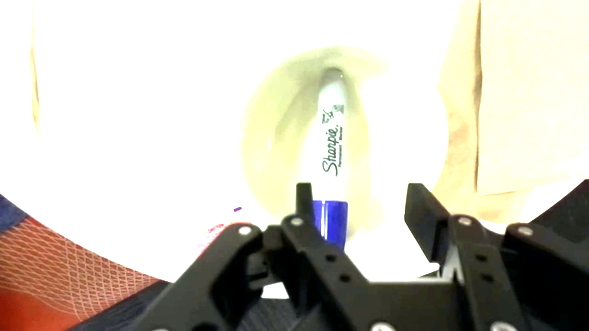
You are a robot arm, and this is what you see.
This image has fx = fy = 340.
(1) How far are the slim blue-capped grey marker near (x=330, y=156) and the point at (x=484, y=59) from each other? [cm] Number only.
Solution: 13.1
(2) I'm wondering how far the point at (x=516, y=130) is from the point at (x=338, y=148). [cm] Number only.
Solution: 14.6
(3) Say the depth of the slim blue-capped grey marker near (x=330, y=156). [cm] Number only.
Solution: 22.0
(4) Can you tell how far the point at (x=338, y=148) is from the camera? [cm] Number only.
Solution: 22.1
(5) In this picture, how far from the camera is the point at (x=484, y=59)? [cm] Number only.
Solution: 23.8
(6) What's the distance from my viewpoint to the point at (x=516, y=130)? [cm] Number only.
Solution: 25.8
